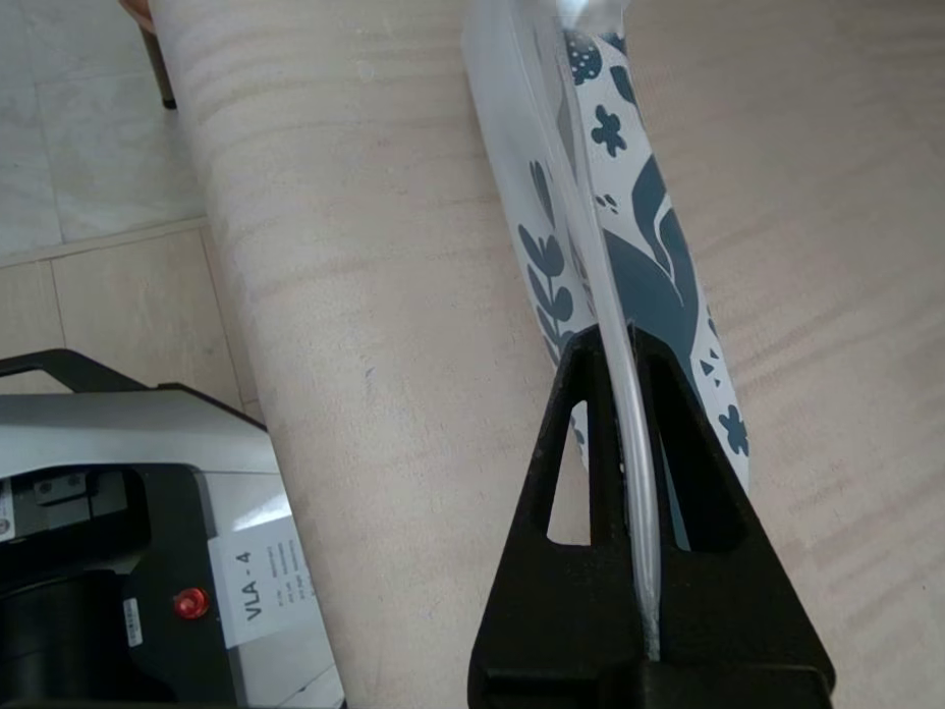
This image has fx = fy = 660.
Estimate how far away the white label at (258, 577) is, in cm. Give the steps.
True size ≈ 10.3 cm
Opposite edges: (244, 529), (274, 632)
Size in pixels = √((274 - 244)² + (632 - 529)²) = 107 px
Distance = focal length · true size / size in pixels = 660 · 10.3 / 107 = 63.5 cm
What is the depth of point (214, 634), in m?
0.606
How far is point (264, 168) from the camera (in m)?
0.204
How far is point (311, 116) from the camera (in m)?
0.211
